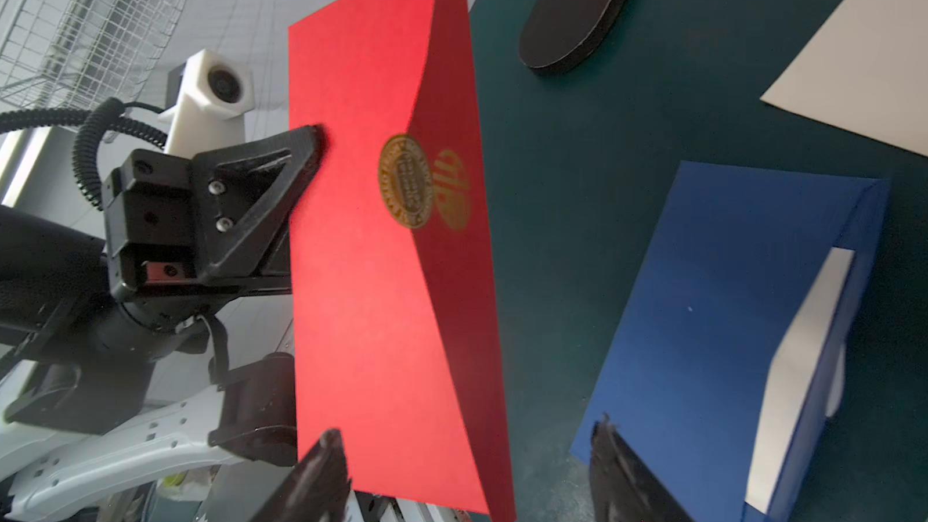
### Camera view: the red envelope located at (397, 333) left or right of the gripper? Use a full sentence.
Compared with the jaws, the red envelope located at (397, 333) is off to the left.

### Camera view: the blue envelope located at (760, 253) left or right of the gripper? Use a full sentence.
Compared with the jaws, the blue envelope located at (760, 253) is off to the right.

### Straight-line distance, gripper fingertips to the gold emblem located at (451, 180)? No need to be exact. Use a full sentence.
The gold emblem located at (451, 180) lies roughly 3 inches from the fingertips.

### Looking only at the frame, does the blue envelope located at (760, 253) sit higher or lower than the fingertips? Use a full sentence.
In the frame, the blue envelope located at (760, 253) appears higher than the fingertips.

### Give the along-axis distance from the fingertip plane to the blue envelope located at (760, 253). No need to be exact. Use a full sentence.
Along the tool axis, the blue envelope located at (760, 253) sits beyond the tool tip by 6 inches.

